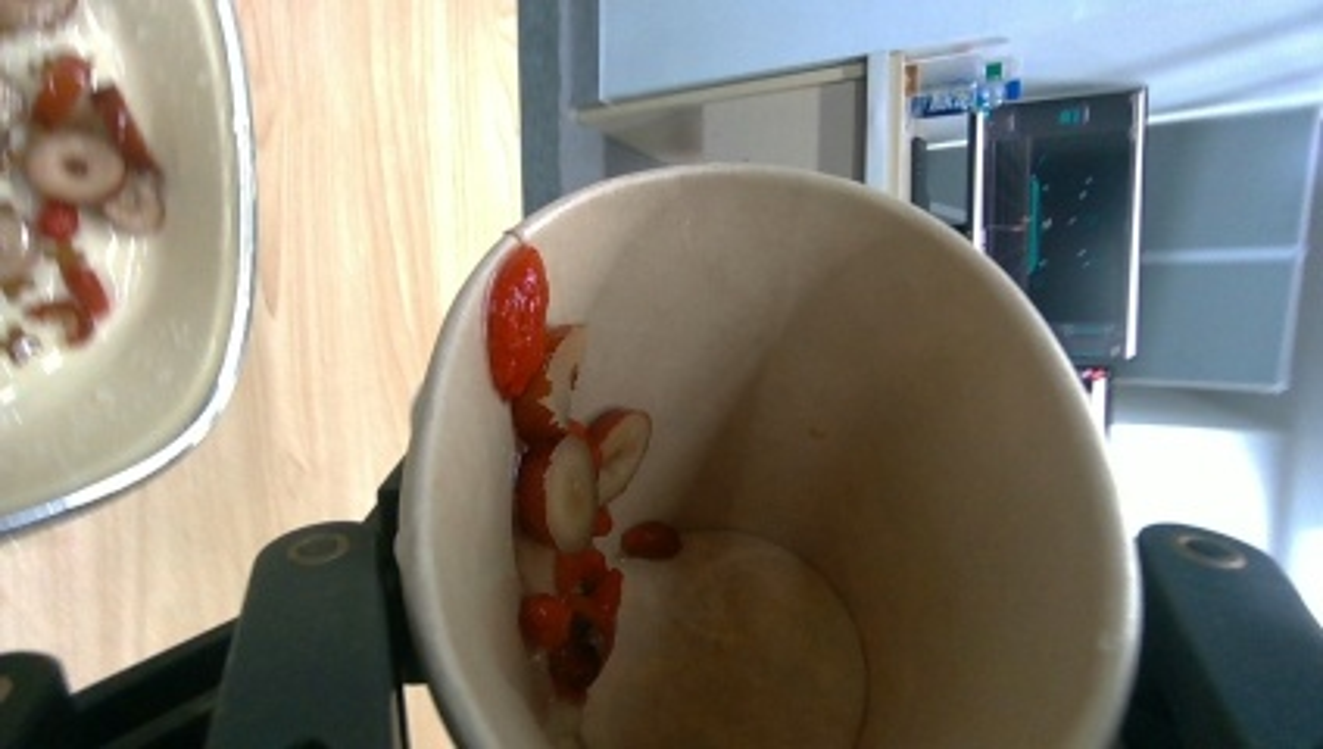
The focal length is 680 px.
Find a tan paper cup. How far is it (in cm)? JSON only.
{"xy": [887, 603], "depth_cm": 11.8}
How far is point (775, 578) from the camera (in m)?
0.146
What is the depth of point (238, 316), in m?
0.154
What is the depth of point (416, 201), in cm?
37.3
